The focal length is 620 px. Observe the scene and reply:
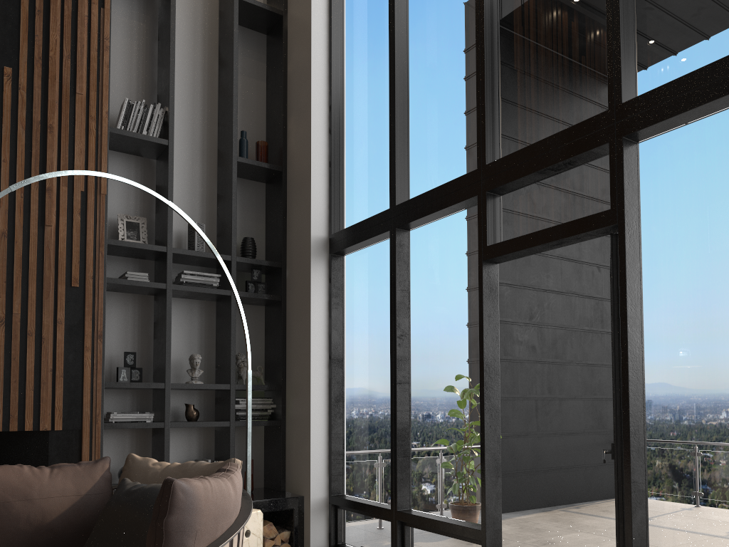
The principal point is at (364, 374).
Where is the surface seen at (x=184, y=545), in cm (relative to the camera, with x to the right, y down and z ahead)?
(-69, 65, 237)

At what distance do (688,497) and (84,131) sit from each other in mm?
4245

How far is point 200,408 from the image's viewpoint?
201 inches

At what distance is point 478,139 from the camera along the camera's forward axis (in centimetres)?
357

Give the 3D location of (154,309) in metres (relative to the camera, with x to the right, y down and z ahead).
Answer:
(-1.65, -0.52, 4.91)

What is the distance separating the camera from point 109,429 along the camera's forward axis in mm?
4393

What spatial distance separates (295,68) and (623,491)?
426 centimetres

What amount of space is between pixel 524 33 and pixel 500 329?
3.71 meters

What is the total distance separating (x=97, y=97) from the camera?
431 centimetres

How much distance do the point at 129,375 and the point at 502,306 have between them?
4.03m

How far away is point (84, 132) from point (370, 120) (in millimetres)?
2025

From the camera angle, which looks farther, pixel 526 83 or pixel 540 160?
pixel 526 83

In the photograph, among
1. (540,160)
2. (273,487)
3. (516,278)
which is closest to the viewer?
(540,160)

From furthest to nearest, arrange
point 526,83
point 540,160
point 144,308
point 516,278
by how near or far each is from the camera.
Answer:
1. point 516,278
2. point 144,308
3. point 526,83
4. point 540,160

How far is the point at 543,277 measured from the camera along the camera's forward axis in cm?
726

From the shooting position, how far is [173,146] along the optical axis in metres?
4.73

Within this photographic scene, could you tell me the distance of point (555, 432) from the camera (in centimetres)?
725

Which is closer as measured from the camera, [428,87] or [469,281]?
[469,281]

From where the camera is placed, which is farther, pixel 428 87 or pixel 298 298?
pixel 298 298

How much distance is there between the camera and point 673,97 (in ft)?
8.56

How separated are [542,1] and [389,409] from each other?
260 centimetres

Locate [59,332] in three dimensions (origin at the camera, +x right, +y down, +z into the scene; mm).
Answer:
(-1997, -280, 4080)

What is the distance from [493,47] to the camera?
11.8 feet
